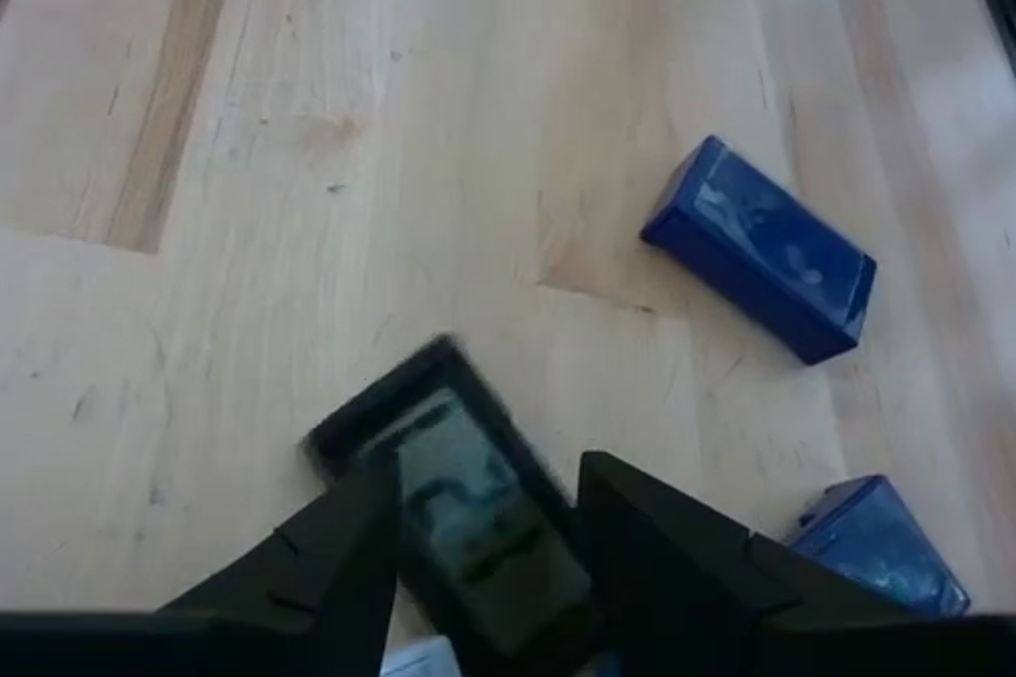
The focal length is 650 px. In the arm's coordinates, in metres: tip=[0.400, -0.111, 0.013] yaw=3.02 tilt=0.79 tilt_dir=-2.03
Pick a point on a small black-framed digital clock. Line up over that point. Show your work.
Small black-framed digital clock: pixel (495, 574)
Going straight down, the gripper lands at: (459, 493)
Offset right in the picture ≈ 0.007 m
Offset up in the picture ≈ -0.015 m
Picture right, in the arm's axes = (cos(yaw), sin(yaw)) = (cos(3.02), sin(3.02)) = (-0.993, 0.121)
Picture up, in the arm's axes = (-sin(yaw), cos(yaw)) = (-0.121, -0.993)
Move = offset right · picture right + offset up · picture up = 0.007 · (-0.993, 0.121) + (-0.015) · (-0.121, -0.993) = (-0.005, 0.016) m
Goal = tip + move = (0.400, -0.111) + (-0.005, 0.016) = (0.395, -0.095) m
Distance to move = √((-0.005)² + 0.016²) = 0.017 m
Lined up before moving (within 0.02 m)? 0.017 < 0.02, so yes
